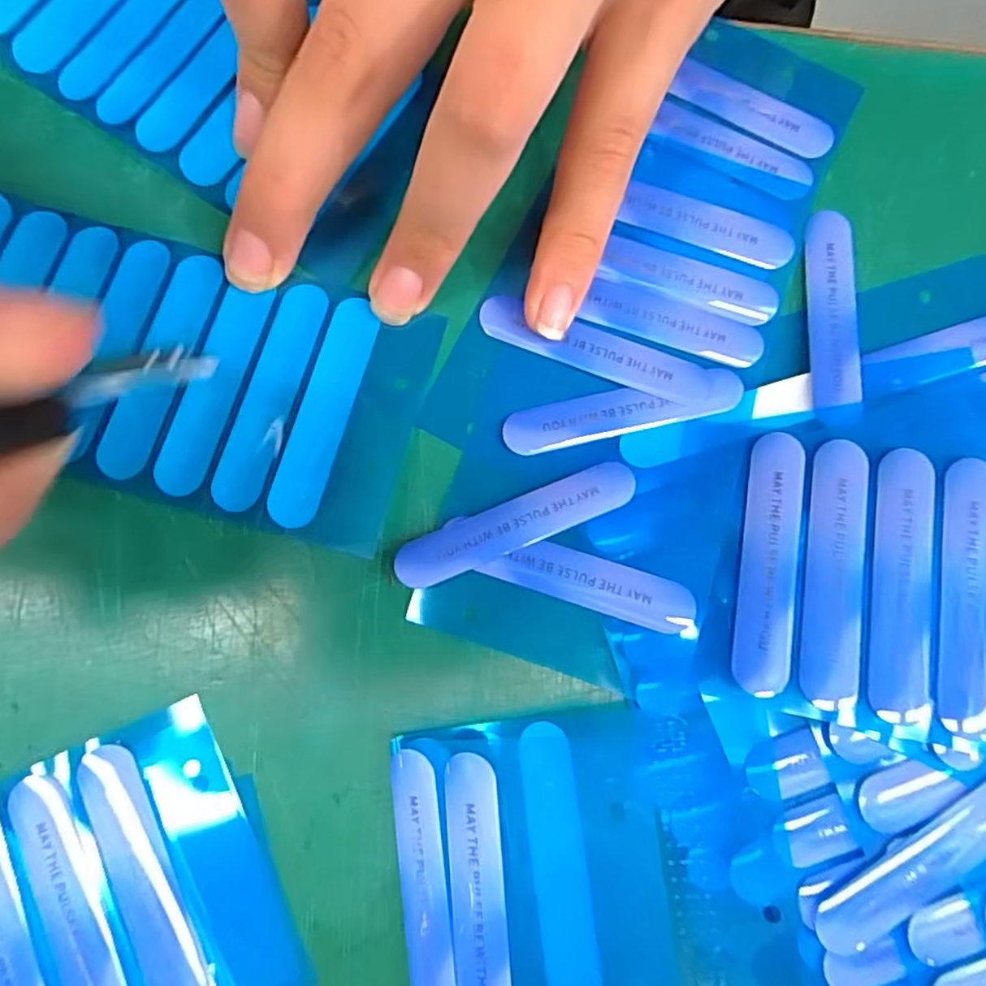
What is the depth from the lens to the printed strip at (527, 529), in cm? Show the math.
Opposite edges: (394, 573), (635, 478)
Real size across the view ≈ 5.3 cm
Size in the image = sqrt((635 - 394)^2 + (573 - 478)^2) = 259 px
Focal length ≈ 630 px
Distance = focal length * real size / size in the image = 630 * 5.3 / 259 = 12.9 cm
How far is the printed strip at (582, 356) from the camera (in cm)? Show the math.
Opposite edges: (479, 310), (709, 393)
Real size across the view ≈ 5.4 cm
Size in the image = sqrt((709 - 479)^2 + (393 - 310)^2) = 245 px
Distance = focal length * real size / size in the image = 630 * 5.4 / 245 = 13.9 cm
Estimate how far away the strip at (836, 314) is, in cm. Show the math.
Opposite edges: (824, 211), (837, 411)
Real size across the view ≈ 4.4 cm
Size in the image = sqrt((837 - 824)^2 + (411 - 211)^2) = 200 px
Distance = focal length * real size / size in the image = 630 * 4.4 / 200 = 13.9 cm
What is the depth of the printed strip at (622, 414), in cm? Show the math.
Opposite edges: (502, 438), (742, 385)
Real size across the view ≈ 5.2 cm
Size in the image = sqrt((742 - 502)^2 + (438 - 385)^2) = 246 px
Distance = focal length * real size / size in the image = 630 * 5.2 / 246 = 13.3 cm
